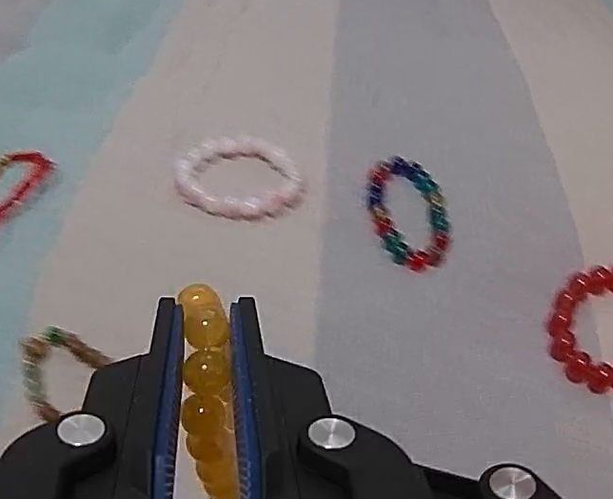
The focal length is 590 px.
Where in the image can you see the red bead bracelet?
[608, 328]

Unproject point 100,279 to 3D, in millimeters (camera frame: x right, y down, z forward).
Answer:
(-110, 18, 304)

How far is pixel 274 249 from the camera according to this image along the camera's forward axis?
0.316 meters

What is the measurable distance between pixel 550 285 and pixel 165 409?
0.867 ft

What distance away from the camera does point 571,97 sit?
0.400 m

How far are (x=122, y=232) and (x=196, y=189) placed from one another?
0.163 feet

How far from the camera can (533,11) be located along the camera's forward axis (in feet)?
1.607

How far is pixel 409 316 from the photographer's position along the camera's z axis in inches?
11.44

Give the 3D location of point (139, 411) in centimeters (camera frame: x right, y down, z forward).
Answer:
(-2.4, 2.5, 8.3)

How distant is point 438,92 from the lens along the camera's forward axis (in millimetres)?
405

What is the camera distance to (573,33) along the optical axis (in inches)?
18.21

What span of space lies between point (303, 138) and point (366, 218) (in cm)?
7.9

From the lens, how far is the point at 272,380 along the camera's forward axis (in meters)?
0.094

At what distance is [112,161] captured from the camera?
36.3 centimetres

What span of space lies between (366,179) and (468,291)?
9.5cm

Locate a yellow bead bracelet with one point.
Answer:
(208,392)

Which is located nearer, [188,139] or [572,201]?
[572,201]

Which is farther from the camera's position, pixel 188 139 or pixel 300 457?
pixel 188 139

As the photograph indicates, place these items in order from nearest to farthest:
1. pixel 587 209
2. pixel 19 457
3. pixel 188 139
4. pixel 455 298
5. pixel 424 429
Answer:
pixel 19 457 < pixel 424 429 < pixel 455 298 < pixel 587 209 < pixel 188 139
